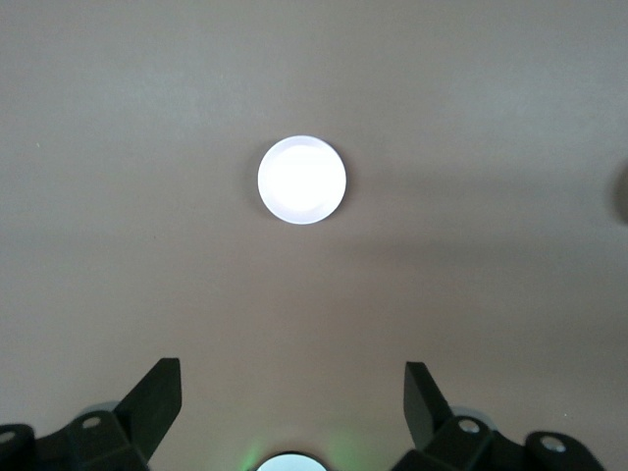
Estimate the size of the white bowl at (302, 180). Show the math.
Actual size ≈ 12.5 cm
Opposite edges: (302, 135), (302, 224)
Apparent size = 224 − 135 = 89 px
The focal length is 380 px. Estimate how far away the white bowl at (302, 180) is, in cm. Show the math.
Depth = focal length × actual size / apparent size = 380 × 12.5 / 89 = 53.4 cm
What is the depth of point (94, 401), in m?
0.661
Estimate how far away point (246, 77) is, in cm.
52.2
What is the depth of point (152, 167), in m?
0.554
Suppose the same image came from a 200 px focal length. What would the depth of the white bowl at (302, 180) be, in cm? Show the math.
Depth = focal length × actual size / apparent size = 200 × 12.5 / 89 = 28.1 cm
